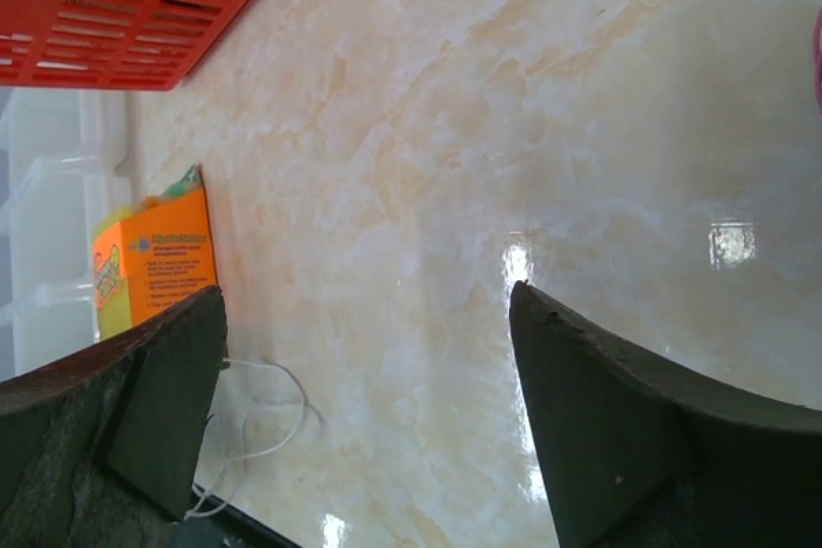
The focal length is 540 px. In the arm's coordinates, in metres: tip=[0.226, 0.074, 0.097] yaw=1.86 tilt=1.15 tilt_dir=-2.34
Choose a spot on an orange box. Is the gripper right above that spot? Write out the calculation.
Orange box: at (153, 256)
Where the gripper would land: (540, 283)
Error right in the image ≈ -0.270 m
Error up in the image ≈ 0.007 m
Image right, in the arm's axes = (cos(yaw), sin(yaw)) = (cos(1.86), sin(1.86)) = (-0.285, 0.958)
Image up, in the arm's axes = (-sin(yaw), cos(yaw)) = (-0.958, -0.285)
Move = error right × image right + error up × image up = -0.270 × (-0.285, 0.958) + 0.007 × (-0.958, -0.285) = (0.070, -0.261) m
Goal = tip + move = (0.226, 0.074) + (0.070, -0.261) = (0.296, -0.187) m
Length of the move = √(0.070² + (-0.261)²) = 0.270 m
Lined up (within 0.02 m)? 0.270 ≥ 0.02, so no
